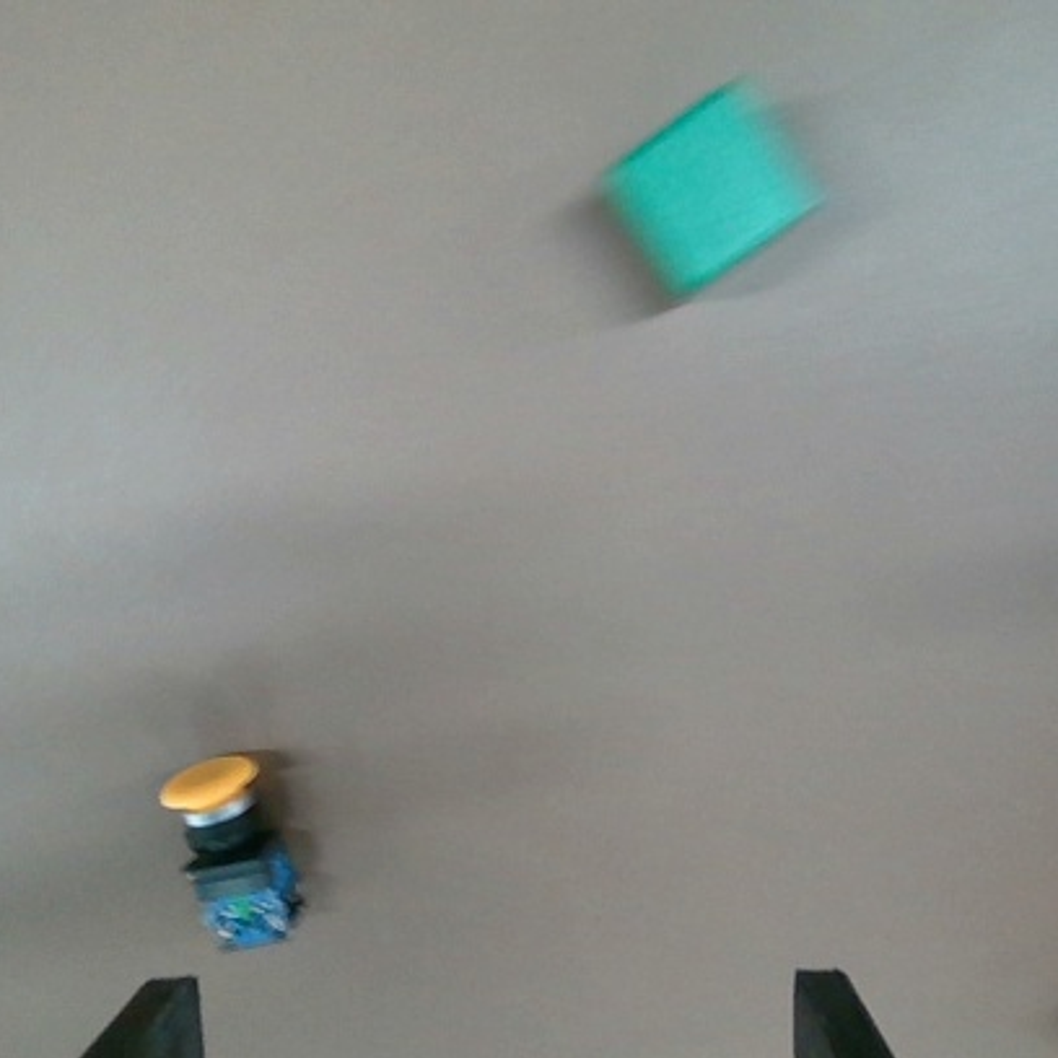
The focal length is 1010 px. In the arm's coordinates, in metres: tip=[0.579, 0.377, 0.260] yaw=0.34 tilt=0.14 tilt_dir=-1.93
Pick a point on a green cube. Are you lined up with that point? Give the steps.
Green cube: pixel (711, 188)
Spot straight below the gripper: (592, 627)
Error right in the picture ≈ 0.044 m
Error up in the picture ≈ 0.160 m
Picture right, in the arm's axes = (cos(yaw), sin(yaw)) = (cos(0.34), sin(0.34)) = (0.943, 0.333)
Picture up, in the arm's axes = (-sin(yaw), cos(yaw)) = (-0.333, 0.943)
Move = error right × picture right + error up × picture up = 0.044 × (0.943, 0.333) + 0.160 × (-0.333, 0.943) = (-0.012, 0.166) m
Goal = tip + move = (0.579, 0.377) + (-0.012, 0.166) = (0.567, 0.543) m
Length of the move = √((-0.012)² + 0.166²) = 0.166 m
Lined up (within 0.02 m)? 0.166 ≥ 0.02, so no
